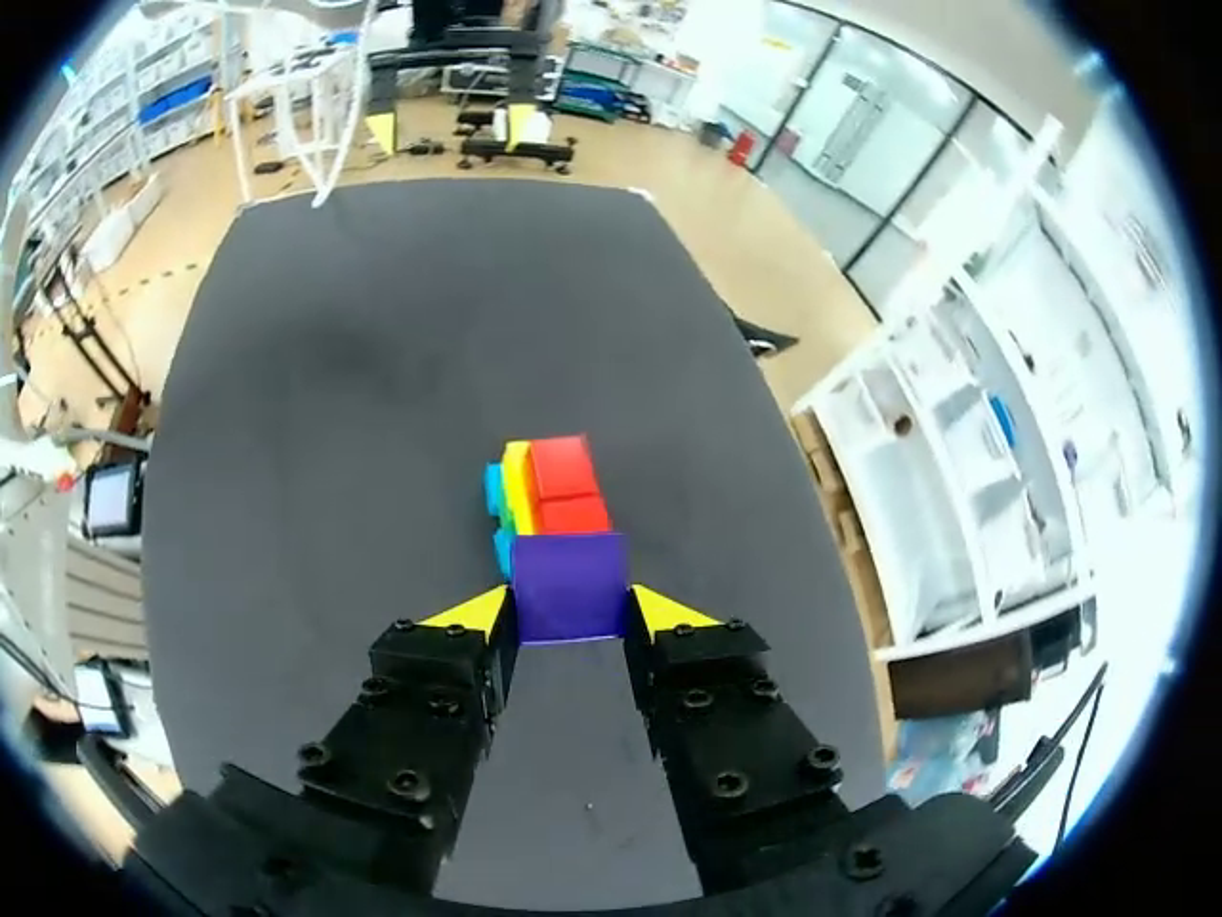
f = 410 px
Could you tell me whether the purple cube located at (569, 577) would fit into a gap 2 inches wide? yes
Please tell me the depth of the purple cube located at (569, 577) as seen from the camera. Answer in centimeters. 11.2 centimeters
